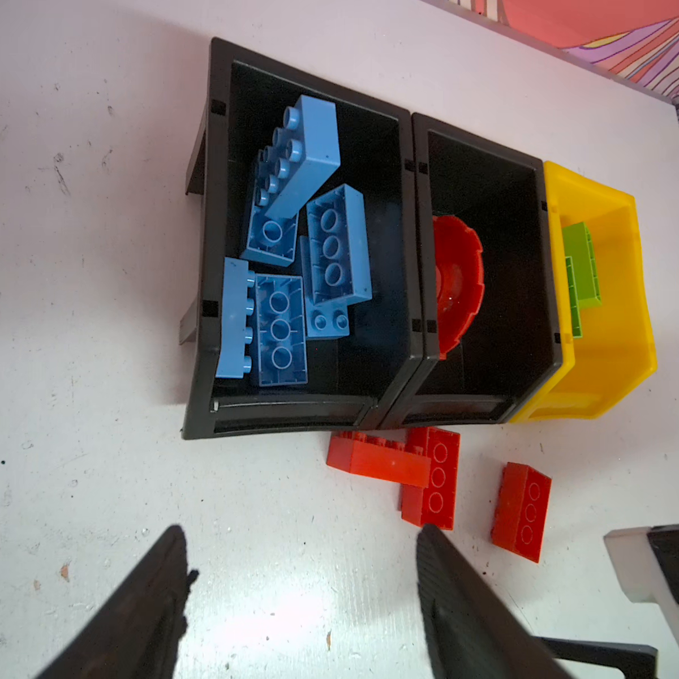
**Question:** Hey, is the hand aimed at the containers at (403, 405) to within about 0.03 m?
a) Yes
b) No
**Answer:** b

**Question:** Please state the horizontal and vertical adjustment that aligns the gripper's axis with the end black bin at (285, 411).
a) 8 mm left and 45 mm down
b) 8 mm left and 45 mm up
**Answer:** a

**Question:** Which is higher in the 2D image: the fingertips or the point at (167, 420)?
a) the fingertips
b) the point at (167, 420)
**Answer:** b

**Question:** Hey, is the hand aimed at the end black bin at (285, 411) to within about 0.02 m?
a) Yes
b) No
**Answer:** b

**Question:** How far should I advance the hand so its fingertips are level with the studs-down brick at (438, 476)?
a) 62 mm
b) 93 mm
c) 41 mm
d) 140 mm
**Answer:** d

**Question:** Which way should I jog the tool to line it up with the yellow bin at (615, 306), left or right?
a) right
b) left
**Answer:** a

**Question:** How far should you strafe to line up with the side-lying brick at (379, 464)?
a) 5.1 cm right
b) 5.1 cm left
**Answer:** a

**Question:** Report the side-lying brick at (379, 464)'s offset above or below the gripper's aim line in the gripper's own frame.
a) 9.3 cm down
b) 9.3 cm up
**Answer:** a

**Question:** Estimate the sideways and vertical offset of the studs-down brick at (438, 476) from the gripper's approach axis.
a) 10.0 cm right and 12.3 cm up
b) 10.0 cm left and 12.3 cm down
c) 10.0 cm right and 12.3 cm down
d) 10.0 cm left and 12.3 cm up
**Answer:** c

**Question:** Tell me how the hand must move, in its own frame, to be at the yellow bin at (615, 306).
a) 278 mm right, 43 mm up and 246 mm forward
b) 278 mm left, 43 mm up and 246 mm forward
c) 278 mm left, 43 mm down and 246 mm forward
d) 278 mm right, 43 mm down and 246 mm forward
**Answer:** d

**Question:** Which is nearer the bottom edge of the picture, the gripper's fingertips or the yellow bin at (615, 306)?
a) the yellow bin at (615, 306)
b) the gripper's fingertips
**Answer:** b

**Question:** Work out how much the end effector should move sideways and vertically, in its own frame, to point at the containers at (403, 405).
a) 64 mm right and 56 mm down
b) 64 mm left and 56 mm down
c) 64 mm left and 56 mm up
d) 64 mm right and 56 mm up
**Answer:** a

